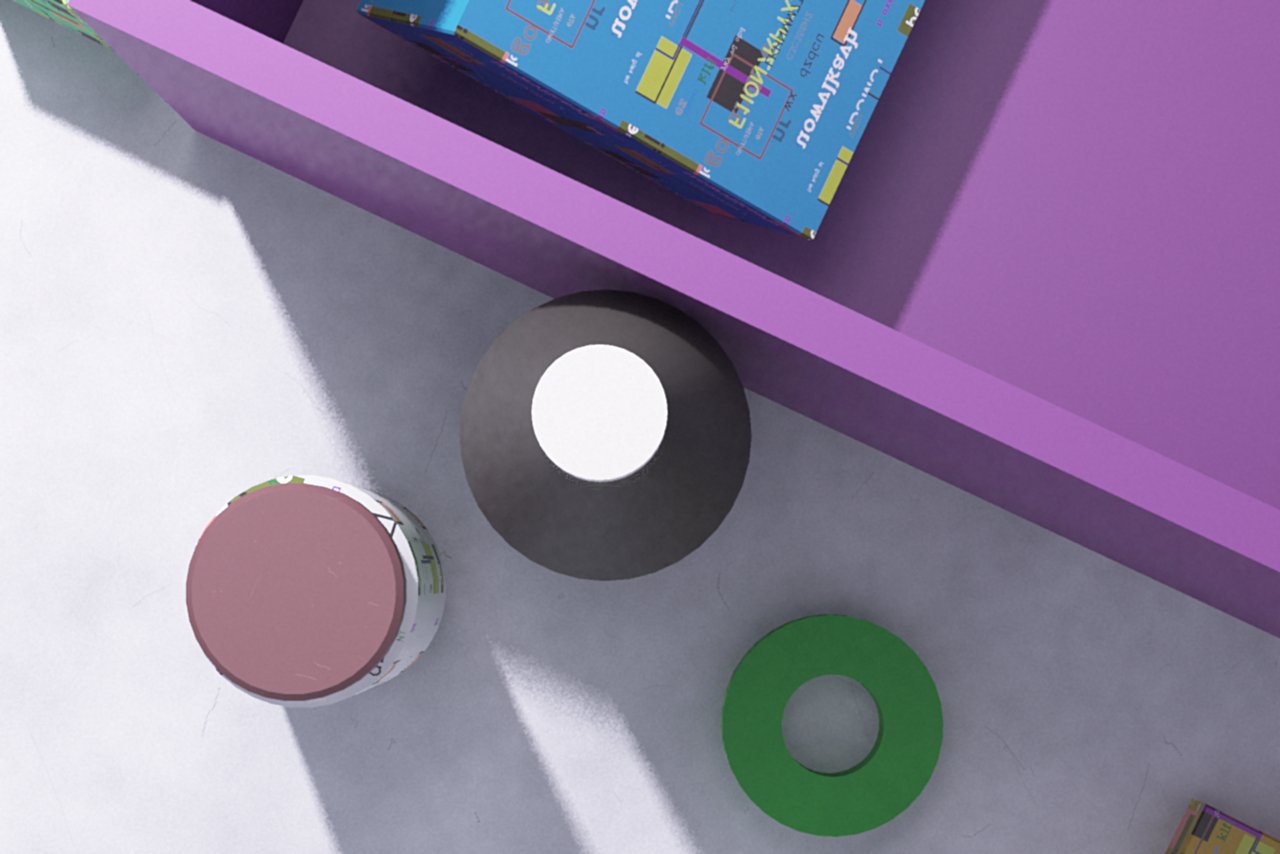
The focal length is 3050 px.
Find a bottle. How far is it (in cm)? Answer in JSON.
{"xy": [605, 435], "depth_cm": 67.8}
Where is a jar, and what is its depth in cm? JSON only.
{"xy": [313, 590], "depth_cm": 82.9}
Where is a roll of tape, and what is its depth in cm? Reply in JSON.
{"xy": [891, 753], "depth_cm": 95.5}
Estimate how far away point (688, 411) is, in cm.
75.5
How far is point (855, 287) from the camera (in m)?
0.98
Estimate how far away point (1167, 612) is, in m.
0.98
